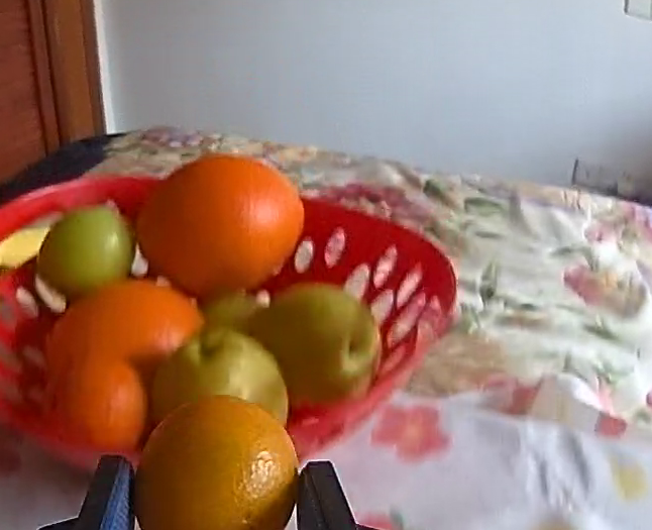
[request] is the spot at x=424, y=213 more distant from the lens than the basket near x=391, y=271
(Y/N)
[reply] Y
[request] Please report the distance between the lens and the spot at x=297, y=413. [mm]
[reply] It's 271 mm away.
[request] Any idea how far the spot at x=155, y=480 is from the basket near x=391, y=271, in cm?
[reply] Somewhere around 23.7 cm.
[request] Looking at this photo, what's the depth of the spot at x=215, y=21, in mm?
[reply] It's about 2064 mm away.
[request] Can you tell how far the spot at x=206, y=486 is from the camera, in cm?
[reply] I'd estimate 10.5 cm.
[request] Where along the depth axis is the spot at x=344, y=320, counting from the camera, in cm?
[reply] It's roughly 27.5 cm from the lens.
